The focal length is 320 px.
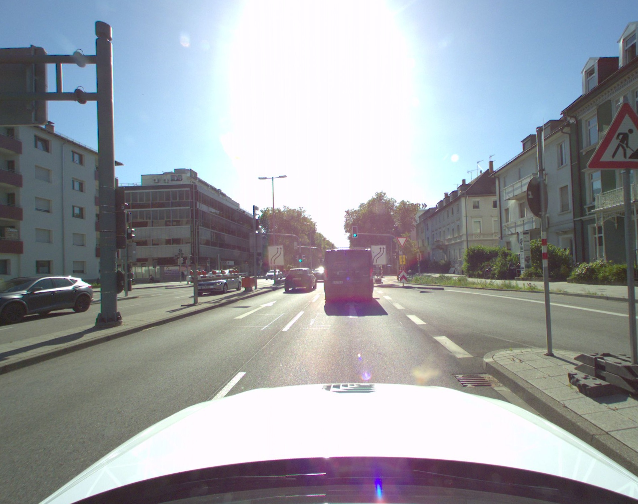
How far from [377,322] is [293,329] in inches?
90.1

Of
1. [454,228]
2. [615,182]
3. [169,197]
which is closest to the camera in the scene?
[615,182]

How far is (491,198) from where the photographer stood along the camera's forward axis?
4585 centimetres

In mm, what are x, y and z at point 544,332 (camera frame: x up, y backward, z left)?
(-1581, -6042, -4517)

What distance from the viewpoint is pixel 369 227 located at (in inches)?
2990

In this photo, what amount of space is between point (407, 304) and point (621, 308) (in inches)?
244

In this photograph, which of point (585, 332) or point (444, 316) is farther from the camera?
point (444, 316)

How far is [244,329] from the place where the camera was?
804 centimetres

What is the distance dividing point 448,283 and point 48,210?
35542 millimetres

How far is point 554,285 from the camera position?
1546 cm

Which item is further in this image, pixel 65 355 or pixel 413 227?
pixel 413 227

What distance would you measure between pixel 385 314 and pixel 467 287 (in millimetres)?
10726

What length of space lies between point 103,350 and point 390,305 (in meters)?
8.59

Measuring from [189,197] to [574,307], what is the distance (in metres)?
59.4

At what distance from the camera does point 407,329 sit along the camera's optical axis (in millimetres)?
7301

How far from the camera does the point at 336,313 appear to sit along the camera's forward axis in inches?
394

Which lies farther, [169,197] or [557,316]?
[169,197]

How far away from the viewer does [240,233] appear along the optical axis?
268 ft

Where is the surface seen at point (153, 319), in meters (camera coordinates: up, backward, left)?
(-1.82, -9.16, 4.45)

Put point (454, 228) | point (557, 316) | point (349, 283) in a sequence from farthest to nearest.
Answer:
1. point (454, 228)
2. point (349, 283)
3. point (557, 316)

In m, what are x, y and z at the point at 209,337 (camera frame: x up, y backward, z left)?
(-1.87, -7.29, 2.36)

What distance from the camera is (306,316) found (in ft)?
31.5

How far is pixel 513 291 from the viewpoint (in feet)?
46.0
